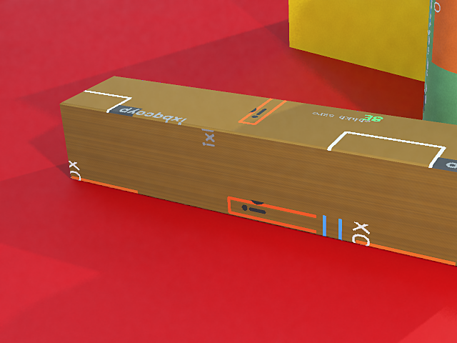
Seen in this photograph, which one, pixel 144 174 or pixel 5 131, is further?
pixel 5 131

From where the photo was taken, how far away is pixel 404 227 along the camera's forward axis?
28.7 centimetres

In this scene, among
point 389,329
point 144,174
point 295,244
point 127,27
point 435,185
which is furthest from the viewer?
point 127,27

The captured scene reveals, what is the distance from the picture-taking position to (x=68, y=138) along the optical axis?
35.8 cm

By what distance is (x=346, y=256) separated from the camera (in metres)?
0.294

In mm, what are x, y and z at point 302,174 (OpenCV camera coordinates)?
(29, 1, 300)

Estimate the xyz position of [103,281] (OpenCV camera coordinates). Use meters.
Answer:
(-0.047, 0.041, 0.287)

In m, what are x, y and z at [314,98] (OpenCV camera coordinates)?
(0.050, -0.042, 0.449)

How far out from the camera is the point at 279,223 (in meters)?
0.316

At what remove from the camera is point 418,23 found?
455mm

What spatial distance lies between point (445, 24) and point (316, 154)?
8.8 cm

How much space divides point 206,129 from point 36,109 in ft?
0.586

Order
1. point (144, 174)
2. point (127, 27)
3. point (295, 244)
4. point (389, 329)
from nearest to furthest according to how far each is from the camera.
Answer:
point (389, 329) → point (295, 244) → point (144, 174) → point (127, 27)

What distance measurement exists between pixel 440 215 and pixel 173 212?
0.376ft

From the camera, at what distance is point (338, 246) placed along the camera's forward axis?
0.300 meters

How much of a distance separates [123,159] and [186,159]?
3.5 cm

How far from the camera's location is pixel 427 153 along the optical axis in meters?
0.280

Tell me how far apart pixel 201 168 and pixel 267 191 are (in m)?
0.031

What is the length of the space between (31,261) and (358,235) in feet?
0.422

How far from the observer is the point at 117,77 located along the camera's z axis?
0.379m

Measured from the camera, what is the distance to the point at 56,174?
37.4 centimetres

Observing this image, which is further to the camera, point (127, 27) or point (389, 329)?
point (127, 27)

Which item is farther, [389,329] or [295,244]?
[295,244]
